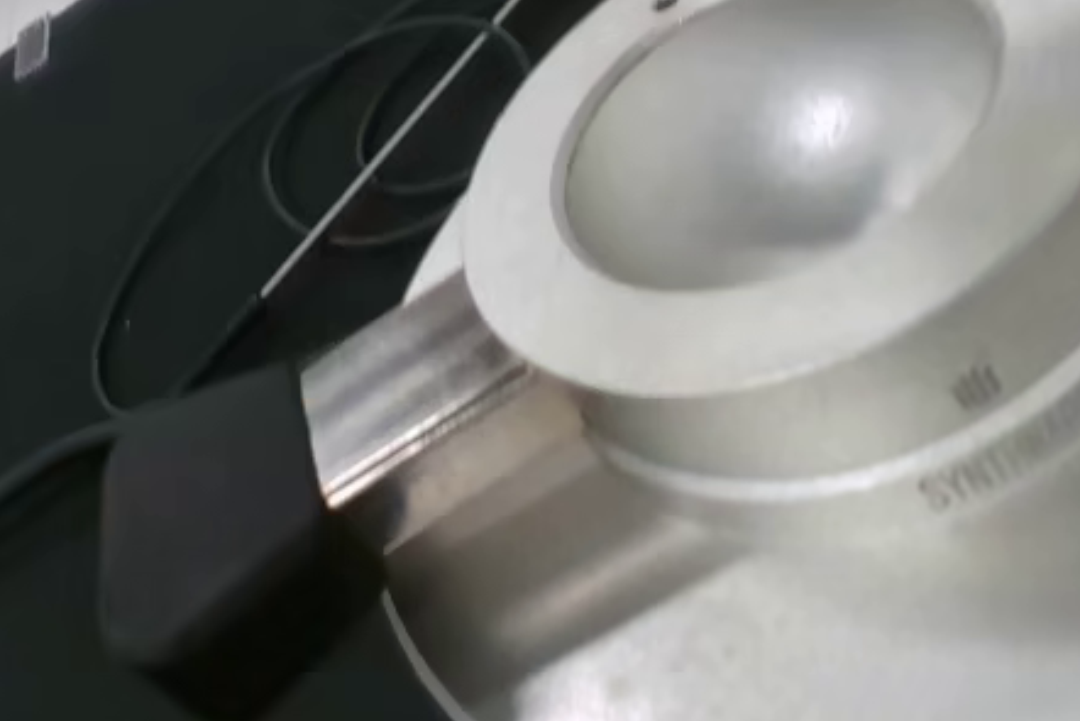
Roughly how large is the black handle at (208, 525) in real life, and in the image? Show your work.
True span ~ 4.2 cm
Edges: (159, 409), (280, 694)
Span in pixels = sqrt((280 - 159)**2 + (694 - 409)**2) = 310 px
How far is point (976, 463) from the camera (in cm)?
14.7
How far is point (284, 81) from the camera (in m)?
0.53
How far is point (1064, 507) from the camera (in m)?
0.15
